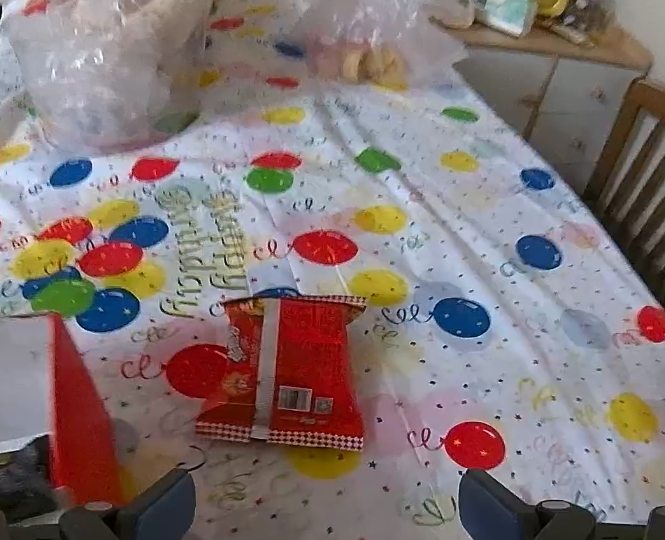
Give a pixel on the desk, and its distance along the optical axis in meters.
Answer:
(577, 334), 0.396 meters

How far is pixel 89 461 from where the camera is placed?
218mm

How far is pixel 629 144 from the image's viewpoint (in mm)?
1034

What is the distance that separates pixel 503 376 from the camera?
14.19 inches

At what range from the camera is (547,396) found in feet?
1.155

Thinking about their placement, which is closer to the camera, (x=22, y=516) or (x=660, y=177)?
(x=22, y=516)

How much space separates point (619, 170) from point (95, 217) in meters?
1.100

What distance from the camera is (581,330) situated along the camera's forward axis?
0.399 m

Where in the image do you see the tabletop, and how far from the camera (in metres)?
(509, 334), 0.388 metres

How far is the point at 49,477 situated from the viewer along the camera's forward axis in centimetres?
25.0

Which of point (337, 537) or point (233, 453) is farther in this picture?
point (233, 453)

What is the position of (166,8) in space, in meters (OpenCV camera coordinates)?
(-0.156, -0.259, 0.445)

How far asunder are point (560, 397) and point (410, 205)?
22.0cm

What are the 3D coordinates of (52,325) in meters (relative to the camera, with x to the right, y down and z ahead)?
(-0.132, 0.022, 0.221)

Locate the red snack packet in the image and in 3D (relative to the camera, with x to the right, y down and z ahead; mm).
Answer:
(284, 368), at (-29, 60, 314)

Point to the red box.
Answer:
[77,404]

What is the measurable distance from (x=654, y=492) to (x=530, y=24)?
858 mm

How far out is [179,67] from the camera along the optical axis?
1.618 feet

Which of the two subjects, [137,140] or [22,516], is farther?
[137,140]

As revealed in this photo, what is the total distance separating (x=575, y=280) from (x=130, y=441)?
392 millimetres

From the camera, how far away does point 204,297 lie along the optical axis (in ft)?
1.253
